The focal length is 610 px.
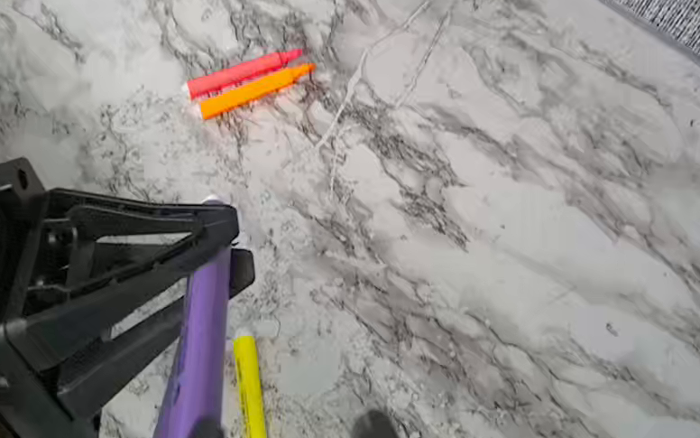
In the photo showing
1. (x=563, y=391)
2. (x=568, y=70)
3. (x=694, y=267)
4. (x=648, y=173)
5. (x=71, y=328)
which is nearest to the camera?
(x=71, y=328)

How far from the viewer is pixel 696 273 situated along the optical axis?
1.687ft

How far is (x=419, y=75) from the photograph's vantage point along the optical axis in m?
0.582

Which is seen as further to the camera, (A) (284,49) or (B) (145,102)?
(A) (284,49)

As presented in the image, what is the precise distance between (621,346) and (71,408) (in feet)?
1.297

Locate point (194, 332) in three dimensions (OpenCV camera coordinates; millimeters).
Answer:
(-51, 32, 199)

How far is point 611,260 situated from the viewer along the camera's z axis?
51.1 cm

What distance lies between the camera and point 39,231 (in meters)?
0.216

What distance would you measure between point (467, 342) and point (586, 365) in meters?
0.084

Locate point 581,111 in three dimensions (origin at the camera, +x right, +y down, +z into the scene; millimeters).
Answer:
(213, -98, 579)

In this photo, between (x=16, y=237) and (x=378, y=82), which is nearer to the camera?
(x=16, y=237)

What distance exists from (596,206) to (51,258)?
1.466 feet

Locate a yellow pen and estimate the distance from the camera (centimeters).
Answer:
(254, 430), 41.5 centimeters

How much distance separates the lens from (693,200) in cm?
54.5

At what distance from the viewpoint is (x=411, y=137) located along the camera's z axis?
54.9cm

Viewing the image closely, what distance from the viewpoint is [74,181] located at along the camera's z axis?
499 mm

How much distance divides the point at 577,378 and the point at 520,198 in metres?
0.137

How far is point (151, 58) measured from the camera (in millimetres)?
565
